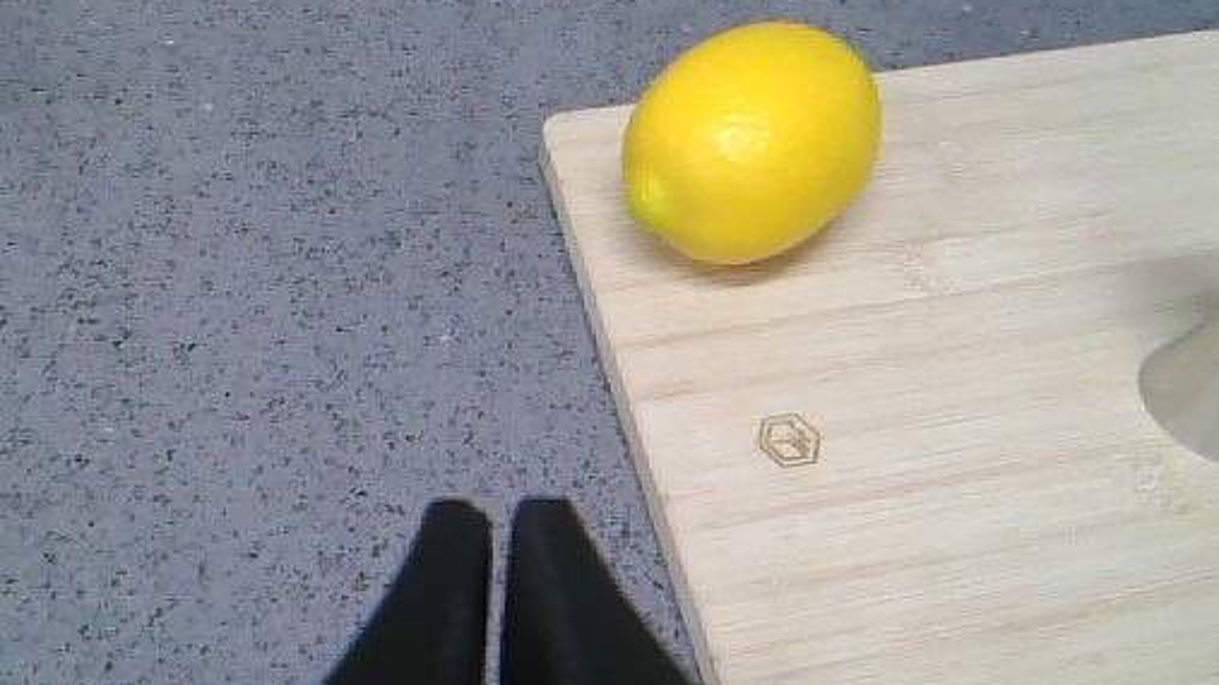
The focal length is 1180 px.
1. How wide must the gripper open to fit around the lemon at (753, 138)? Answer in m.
0.077 m
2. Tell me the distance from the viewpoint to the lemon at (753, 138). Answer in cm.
32.3 cm
